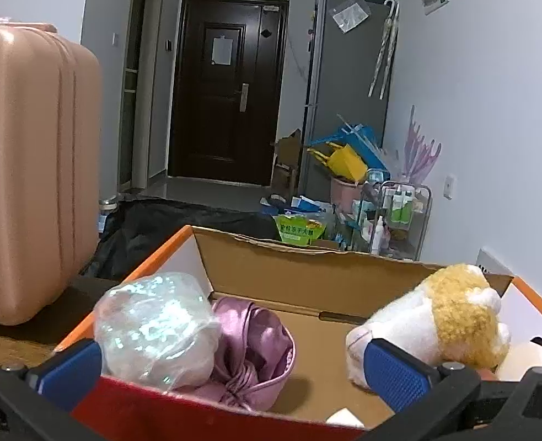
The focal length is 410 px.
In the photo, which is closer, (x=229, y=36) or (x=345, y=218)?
(x=345, y=218)

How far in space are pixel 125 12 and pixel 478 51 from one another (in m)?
2.60

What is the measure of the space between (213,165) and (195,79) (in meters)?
1.01

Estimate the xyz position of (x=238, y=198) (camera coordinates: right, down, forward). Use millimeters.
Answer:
(-328, -224, 4175)

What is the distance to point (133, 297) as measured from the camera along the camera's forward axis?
0.19 metres

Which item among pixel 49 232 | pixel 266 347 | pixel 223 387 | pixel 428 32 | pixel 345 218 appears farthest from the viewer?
pixel 345 218

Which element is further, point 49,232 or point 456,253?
point 456,253

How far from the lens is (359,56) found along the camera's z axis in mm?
2648

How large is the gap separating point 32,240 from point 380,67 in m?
2.80

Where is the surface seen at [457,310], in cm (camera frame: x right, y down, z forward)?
(12.4, 5.7, 24.7)

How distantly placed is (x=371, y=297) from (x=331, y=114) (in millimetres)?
2535

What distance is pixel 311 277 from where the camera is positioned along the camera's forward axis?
0.38 metres

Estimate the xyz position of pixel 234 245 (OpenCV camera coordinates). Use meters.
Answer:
(-0.033, 0.023, 0.379)

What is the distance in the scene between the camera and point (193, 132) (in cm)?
456.2

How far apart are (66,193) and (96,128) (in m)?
0.08

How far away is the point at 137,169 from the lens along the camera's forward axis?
12.486 feet

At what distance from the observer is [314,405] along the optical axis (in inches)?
10.28

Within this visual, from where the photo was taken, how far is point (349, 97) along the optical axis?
8.965ft

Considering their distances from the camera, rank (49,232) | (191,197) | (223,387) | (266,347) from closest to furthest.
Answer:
(223,387) < (266,347) < (49,232) < (191,197)

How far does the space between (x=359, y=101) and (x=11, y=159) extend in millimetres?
2743

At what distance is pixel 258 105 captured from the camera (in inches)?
176.77

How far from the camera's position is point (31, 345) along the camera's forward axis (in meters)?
0.27

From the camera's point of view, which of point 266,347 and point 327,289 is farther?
point 327,289
